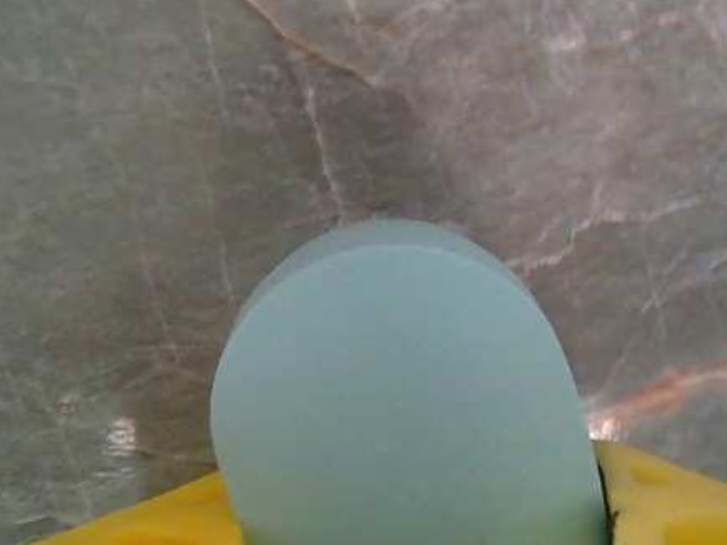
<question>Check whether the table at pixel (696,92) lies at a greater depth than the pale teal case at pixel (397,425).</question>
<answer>yes</answer>
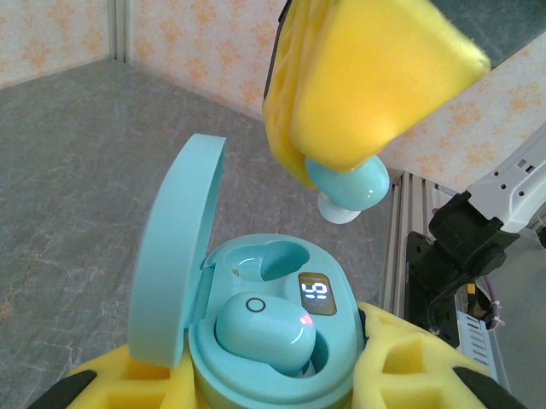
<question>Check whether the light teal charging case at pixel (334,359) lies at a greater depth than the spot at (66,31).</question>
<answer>no</answer>
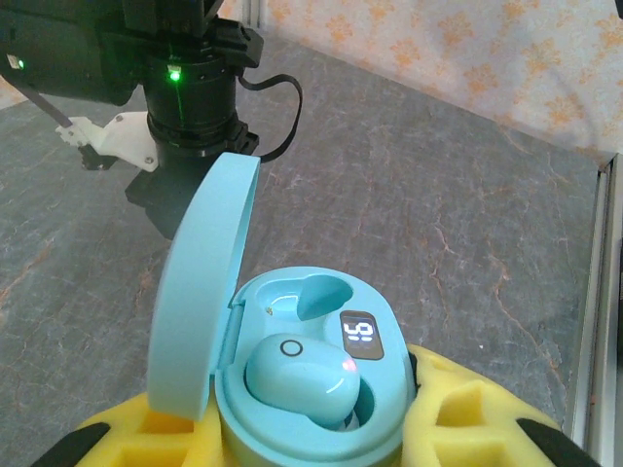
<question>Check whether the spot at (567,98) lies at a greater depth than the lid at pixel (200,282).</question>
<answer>yes</answer>
